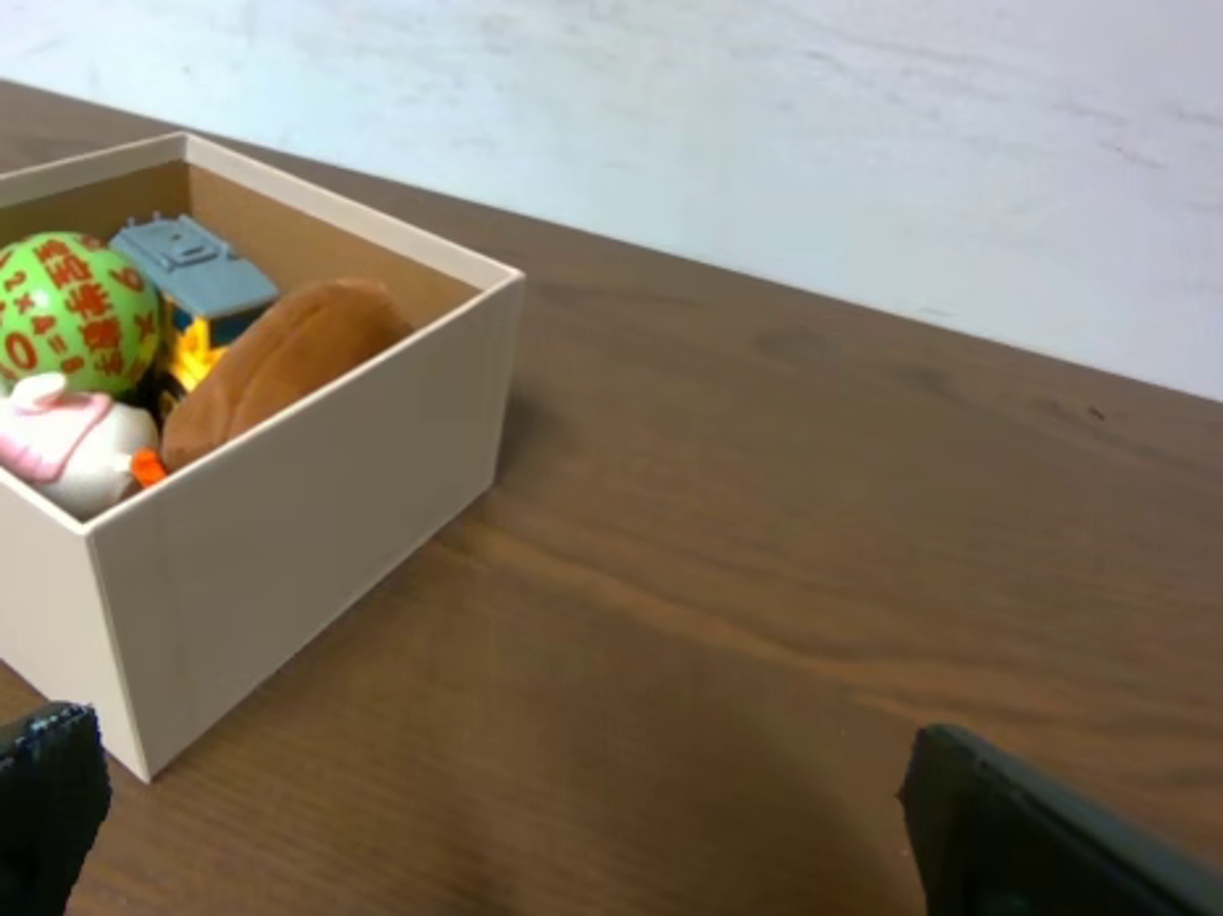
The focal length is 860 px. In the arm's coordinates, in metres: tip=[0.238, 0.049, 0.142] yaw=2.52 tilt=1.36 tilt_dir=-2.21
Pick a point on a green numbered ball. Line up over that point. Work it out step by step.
Green numbered ball: pixel (64, 298)
Going straight down, the gripper lands: below the picture
Error right in the picture ≈ -0.150 m
Error up in the picture ≈ 0.218 m
Picture right, in the arm's axes = (cos(yaw), sin(yaw)) = (cos(2.52), sin(2.52)) = (-0.813, 0.582)
Picture up, in the arm's axes = (-sin(yaw), cos(yaw)) = (-0.582, -0.813)
Move = error right * picture right + error up * picture up = -0.150 * (-0.813, 0.582) + 0.218 * (-0.582, -0.813) = (-0.005, -0.265) m
Goal = tip + move = (0.238, 0.049) + (-0.005, -0.265) = (0.233, -0.216) m
Distance to move = sqrt((-0.005)^2 + (-0.265)^2) = 0.265 m
Lined up before the move (within 0.02 m)? 0.265 >= 0.02, so no
